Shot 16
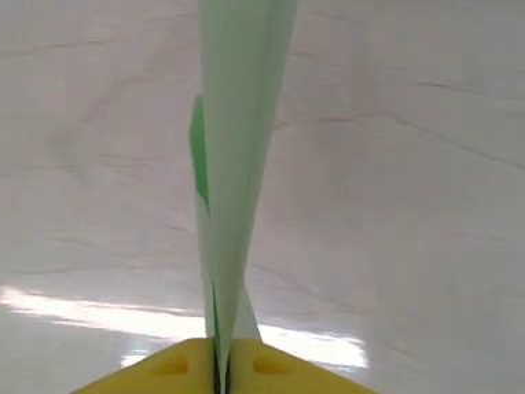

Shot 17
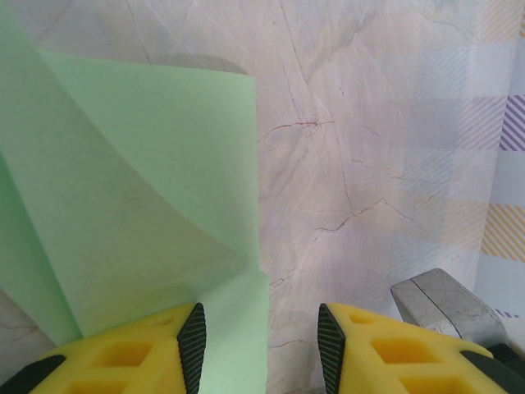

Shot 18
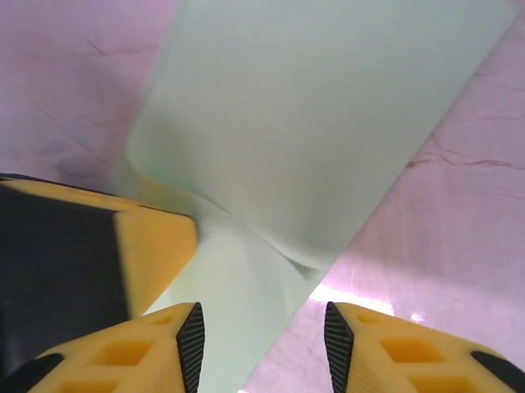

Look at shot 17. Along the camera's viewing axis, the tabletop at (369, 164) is 7 in out.
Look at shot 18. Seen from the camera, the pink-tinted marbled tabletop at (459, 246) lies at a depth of 4 in.
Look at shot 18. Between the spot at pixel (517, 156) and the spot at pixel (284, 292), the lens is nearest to the spot at pixel (517, 156).
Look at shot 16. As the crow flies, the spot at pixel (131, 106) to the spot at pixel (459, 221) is 6 in.
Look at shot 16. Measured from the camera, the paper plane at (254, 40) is 8 in away.
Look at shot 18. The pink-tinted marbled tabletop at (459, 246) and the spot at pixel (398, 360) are 2 in apart.
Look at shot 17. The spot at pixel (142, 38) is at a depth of 3 in.
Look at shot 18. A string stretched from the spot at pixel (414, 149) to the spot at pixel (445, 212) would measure 1 in.
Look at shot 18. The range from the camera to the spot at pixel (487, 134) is 4 in.
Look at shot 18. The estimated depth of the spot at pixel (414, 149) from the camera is 4 in.
